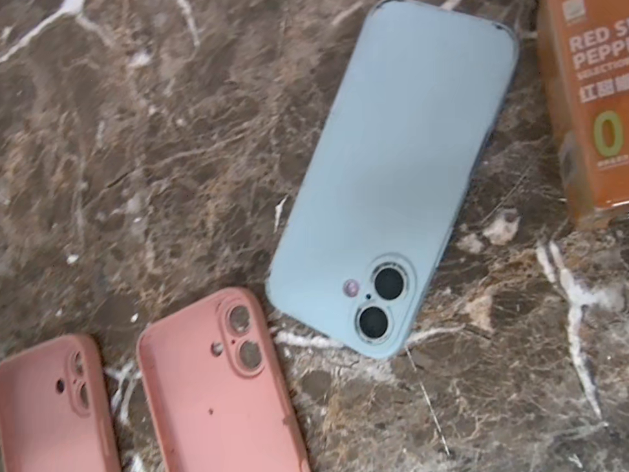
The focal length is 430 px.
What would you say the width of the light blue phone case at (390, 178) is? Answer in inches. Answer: about 3.0 inches
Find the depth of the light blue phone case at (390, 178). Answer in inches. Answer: about 7.9 inches
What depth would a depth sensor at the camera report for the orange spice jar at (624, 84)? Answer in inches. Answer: about 5.7 inches
